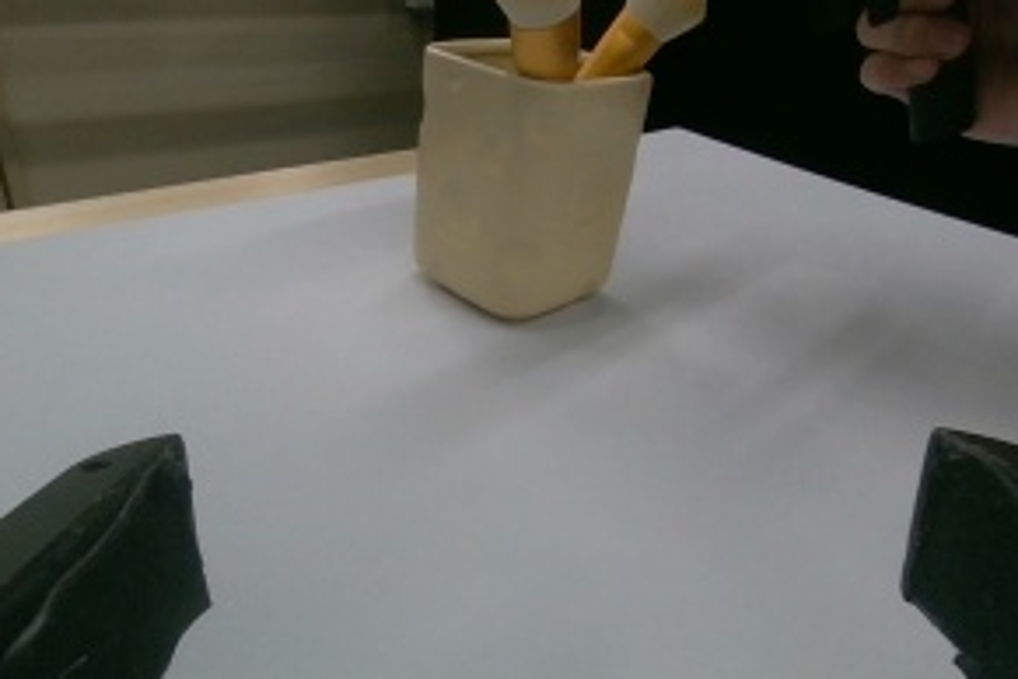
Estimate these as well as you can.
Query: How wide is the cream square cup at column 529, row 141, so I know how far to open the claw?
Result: Approximately 9.9 centimetres
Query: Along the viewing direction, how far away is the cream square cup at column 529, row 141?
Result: Approximately 30.5 centimetres
